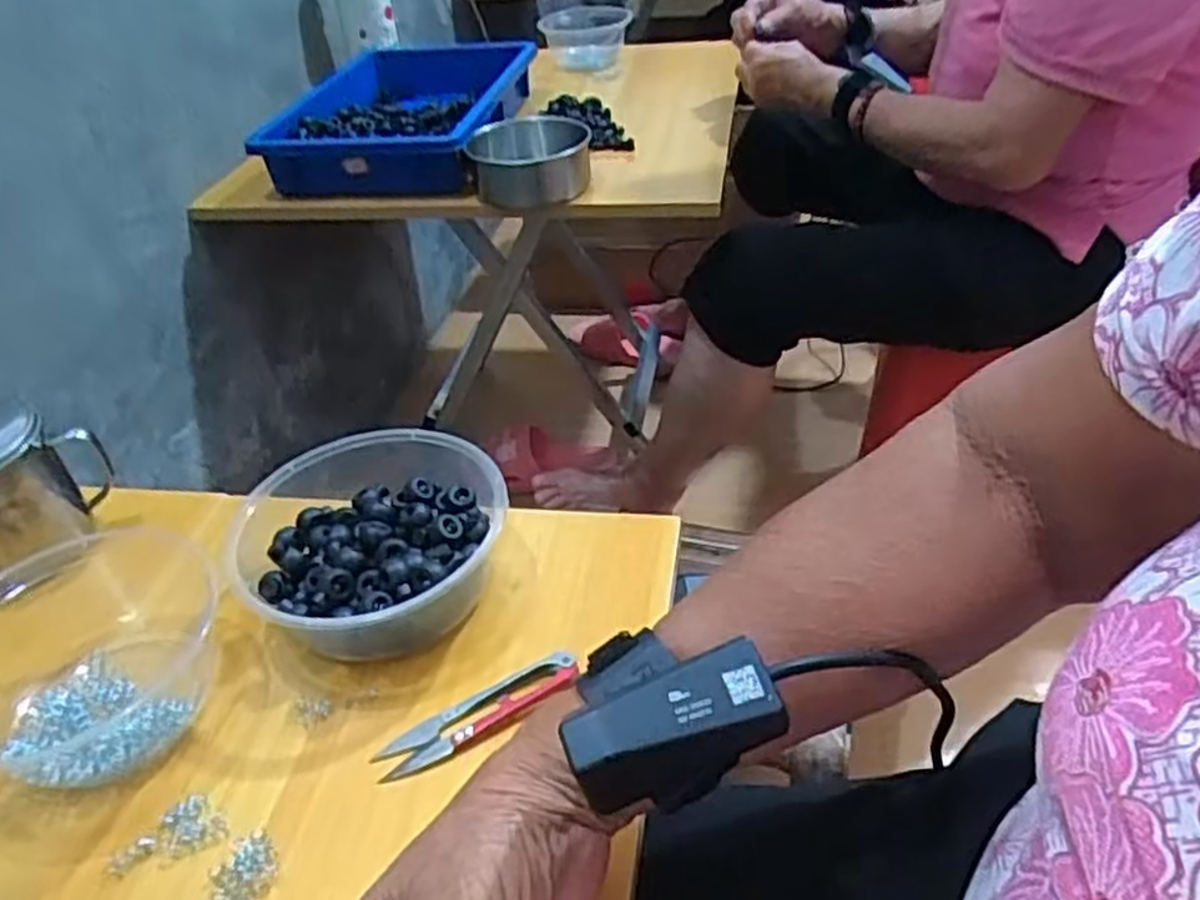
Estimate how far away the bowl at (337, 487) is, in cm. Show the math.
Edge pixels: (227, 544), (496, 544)
Actual size ≈ 14.9 cm
Size in the image = 496 - 227 = 269 px
Focal length ≈ 870 px
Depth = focal length × actual size / size in the image = 870 × 14.9 / 269 = 48.2 cm
